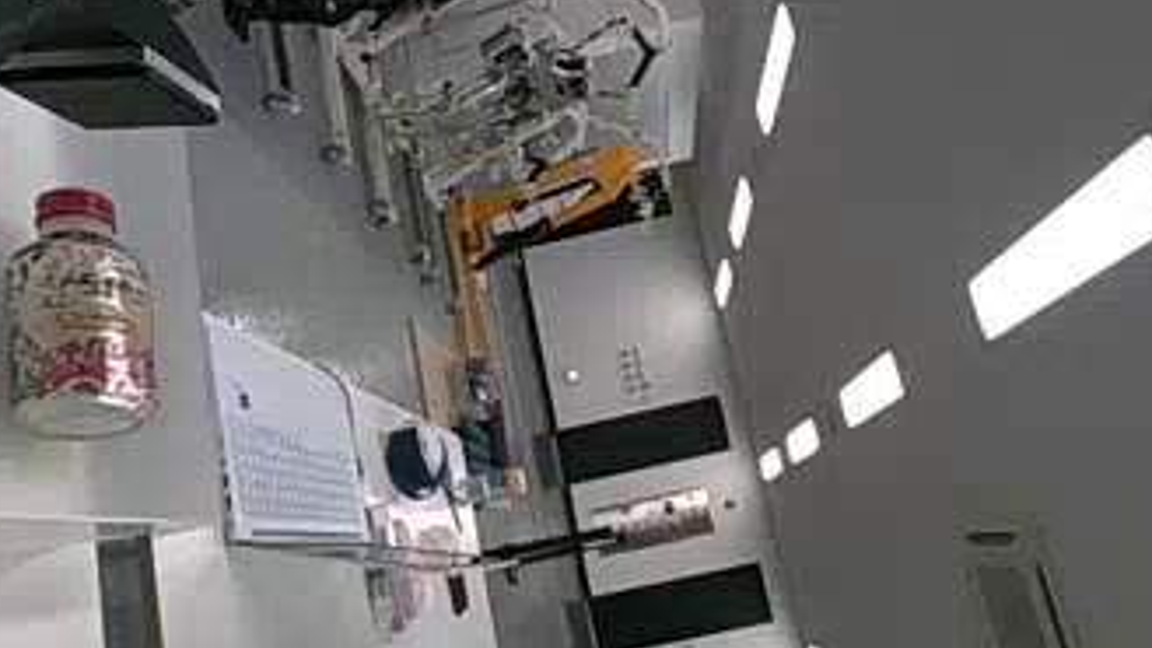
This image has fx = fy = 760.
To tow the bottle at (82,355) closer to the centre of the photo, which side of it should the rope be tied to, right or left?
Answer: right
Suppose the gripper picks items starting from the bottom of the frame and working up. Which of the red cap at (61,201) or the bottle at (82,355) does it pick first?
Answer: the bottle
